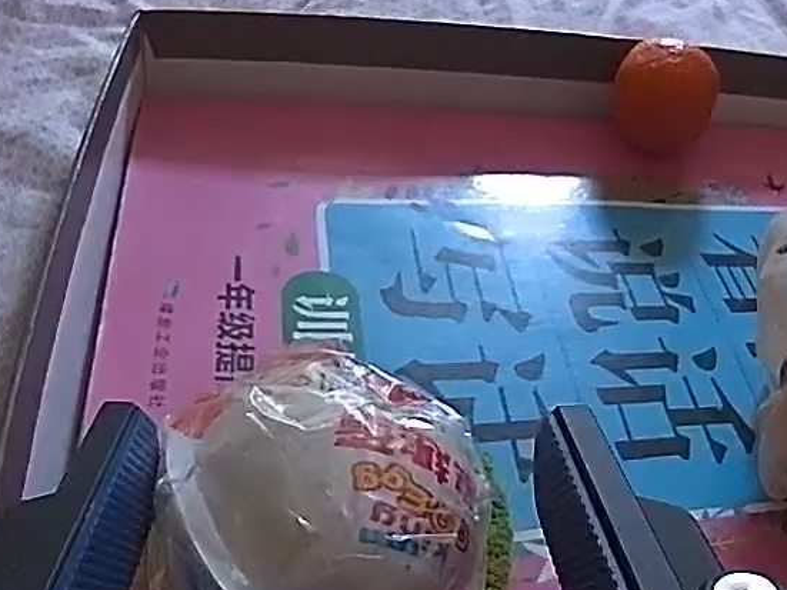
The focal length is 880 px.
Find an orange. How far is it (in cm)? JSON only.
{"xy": [666, 83], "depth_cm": 27.8}
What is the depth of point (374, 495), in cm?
10.7
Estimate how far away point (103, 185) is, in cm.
23.3
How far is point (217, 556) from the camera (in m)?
0.102
